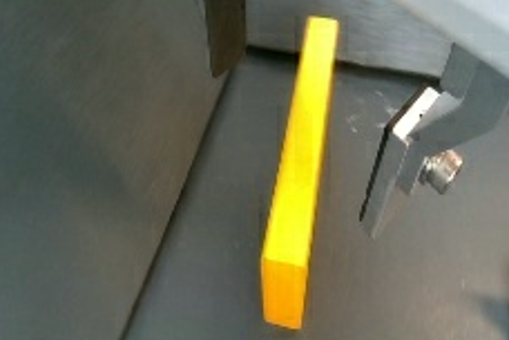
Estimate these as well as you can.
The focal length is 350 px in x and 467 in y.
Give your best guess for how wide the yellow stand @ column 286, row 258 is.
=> 0.020 m
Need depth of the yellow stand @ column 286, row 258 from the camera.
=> 0.154 m
